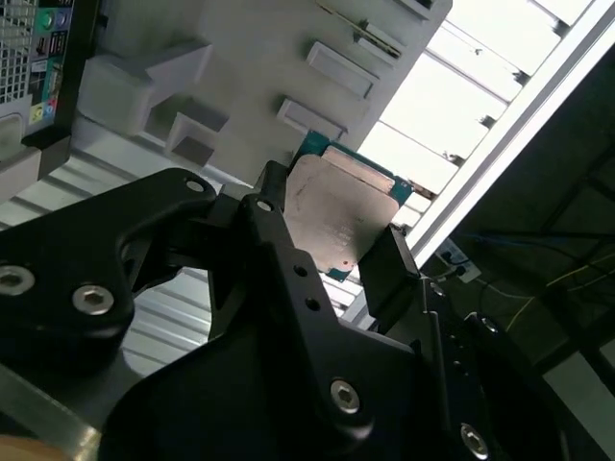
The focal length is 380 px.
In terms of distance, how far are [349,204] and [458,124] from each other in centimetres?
22.2

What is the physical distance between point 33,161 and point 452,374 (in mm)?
318

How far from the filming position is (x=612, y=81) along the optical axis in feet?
3.414

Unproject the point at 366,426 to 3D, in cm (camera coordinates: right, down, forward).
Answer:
(1.0, 3.2, 6.0)

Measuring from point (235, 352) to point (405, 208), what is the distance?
1.031 feet

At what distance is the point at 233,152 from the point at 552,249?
1329 mm

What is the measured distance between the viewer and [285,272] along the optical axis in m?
0.085

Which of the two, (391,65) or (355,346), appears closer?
(355,346)

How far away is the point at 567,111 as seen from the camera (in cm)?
108.3

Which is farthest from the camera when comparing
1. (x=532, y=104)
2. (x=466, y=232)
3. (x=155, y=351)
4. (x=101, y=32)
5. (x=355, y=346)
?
(x=466, y=232)

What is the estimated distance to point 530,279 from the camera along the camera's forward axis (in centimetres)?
137.1

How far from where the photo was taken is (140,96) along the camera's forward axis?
0.579 ft

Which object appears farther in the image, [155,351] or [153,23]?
[155,351]

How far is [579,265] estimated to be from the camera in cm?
133.1

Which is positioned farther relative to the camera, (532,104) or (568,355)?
(568,355)

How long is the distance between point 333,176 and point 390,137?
20.7cm

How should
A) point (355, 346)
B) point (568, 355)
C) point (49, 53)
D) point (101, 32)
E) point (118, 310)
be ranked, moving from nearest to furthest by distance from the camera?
1. point (118, 310)
2. point (355, 346)
3. point (49, 53)
4. point (101, 32)
5. point (568, 355)

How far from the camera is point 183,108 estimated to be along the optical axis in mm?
289

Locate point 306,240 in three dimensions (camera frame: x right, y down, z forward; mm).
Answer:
(0, 5, 154)

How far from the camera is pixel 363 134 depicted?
12.61 inches

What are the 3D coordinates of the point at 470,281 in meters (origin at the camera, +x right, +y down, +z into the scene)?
(0.603, 0.199, 1.392)

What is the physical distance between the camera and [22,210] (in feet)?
1.237

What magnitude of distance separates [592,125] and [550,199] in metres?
0.244
